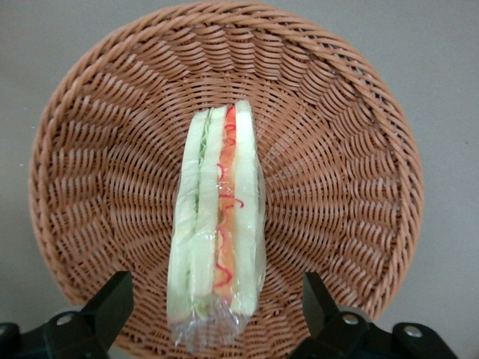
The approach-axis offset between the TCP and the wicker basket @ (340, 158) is 9 cm.
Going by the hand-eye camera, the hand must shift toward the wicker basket up.
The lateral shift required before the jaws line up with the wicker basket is 10 cm to the right.
